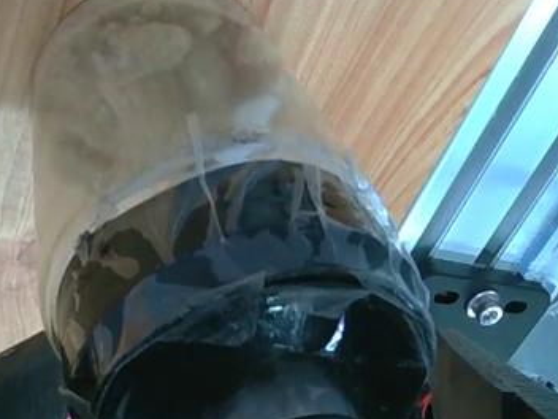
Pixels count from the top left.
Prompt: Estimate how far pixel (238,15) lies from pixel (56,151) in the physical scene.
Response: 5.9 centimeters.

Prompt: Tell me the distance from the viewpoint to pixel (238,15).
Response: 16.6 centimeters.

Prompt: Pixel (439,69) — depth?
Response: 20.5 centimeters.

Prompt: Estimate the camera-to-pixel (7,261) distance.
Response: 20.1 centimeters.

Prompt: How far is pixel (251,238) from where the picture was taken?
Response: 9.0 centimeters.

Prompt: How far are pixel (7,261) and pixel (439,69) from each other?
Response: 14.0 centimeters.

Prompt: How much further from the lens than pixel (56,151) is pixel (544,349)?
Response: 16.9 centimeters.

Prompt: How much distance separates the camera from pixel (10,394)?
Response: 11.2 centimeters.

